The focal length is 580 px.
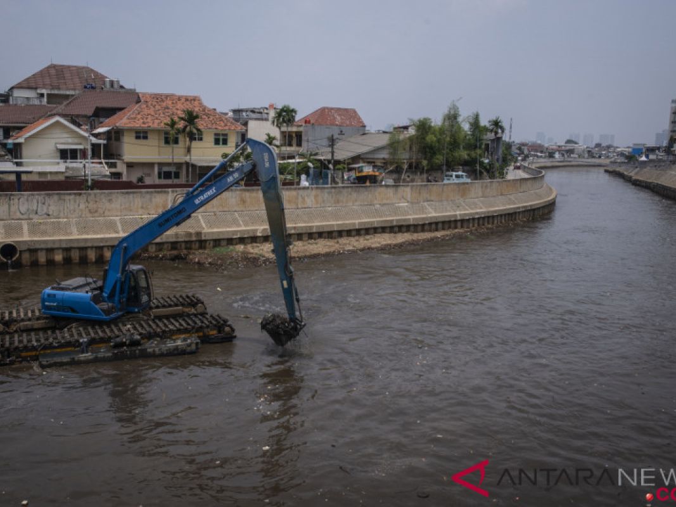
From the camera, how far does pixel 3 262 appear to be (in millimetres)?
23923

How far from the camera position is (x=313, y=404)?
509 inches

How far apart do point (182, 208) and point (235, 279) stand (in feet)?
27.3

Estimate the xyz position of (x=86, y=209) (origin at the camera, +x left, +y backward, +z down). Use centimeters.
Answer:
(1148, -2635, -201)

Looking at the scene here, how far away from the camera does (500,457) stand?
11031 mm

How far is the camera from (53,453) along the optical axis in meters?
10.6

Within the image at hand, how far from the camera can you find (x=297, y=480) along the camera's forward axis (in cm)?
1012

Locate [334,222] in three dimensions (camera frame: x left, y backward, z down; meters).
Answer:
(0.21, -31.80, -1.72)

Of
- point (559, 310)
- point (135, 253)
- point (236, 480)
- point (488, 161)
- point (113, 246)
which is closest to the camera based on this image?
point (236, 480)

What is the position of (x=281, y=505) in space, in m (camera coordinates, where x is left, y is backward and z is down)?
(0.92, -9.44, 4.10)

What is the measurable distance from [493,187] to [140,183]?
84.3 feet

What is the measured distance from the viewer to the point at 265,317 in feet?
51.0

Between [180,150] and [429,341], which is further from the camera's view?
[180,150]

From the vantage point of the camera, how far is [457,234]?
36.8 m

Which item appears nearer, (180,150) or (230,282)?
(230,282)

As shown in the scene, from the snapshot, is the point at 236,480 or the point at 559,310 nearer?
the point at 236,480

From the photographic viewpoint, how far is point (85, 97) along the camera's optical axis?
50.7 metres

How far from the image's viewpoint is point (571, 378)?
1491 cm

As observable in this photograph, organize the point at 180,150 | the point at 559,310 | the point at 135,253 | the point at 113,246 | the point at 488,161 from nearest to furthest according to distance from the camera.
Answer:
the point at 135,253 < the point at 559,310 < the point at 113,246 < the point at 180,150 < the point at 488,161

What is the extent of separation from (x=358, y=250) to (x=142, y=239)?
16.2 meters

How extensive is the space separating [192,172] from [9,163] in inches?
483

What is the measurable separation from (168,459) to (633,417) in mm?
9919

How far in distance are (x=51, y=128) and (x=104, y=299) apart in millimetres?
29247
